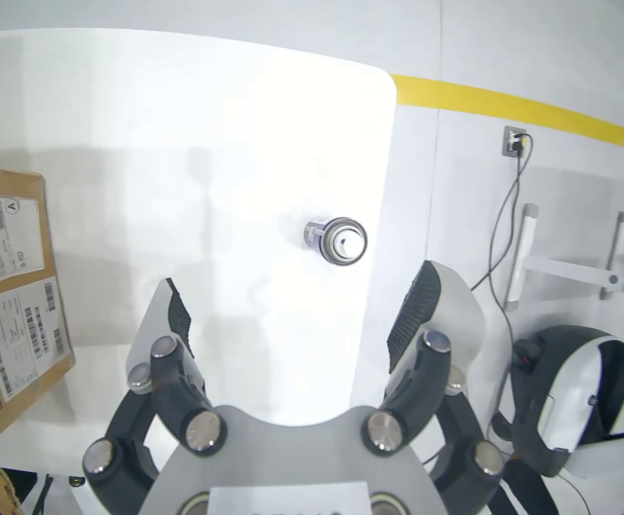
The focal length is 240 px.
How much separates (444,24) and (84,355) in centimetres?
134.3

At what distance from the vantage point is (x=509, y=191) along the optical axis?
98.0 cm

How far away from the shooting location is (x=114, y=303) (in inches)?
11.01

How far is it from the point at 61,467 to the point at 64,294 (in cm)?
27.7

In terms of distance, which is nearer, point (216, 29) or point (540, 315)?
point (216, 29)

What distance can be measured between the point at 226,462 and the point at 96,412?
1.323 ft

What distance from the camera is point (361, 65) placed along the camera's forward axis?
0.265 m

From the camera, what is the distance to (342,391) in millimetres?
357

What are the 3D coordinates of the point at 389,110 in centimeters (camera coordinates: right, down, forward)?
(9.1, -17.1, 28.1)

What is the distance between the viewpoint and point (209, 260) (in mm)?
287

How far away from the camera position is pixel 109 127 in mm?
237

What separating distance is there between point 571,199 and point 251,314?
151.8 cm

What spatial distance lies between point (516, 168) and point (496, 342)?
2.572 feet

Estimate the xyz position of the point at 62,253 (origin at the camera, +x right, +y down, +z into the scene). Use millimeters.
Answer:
(-281, -4, 257)

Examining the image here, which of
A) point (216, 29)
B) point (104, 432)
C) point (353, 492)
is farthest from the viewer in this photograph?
point (216, 29)

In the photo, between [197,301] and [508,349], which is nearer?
[197,301]

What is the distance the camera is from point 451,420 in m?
0.074

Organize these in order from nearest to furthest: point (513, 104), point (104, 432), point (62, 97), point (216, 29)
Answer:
point (62, 97), point (104, 432), point (216, 29), point (513, 104)

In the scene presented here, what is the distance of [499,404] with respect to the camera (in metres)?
1.205

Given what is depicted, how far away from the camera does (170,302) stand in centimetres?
9.7

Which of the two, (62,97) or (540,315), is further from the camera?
(540,315)

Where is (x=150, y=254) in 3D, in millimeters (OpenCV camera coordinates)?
(-186, -1, 275)

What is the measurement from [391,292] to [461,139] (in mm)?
639
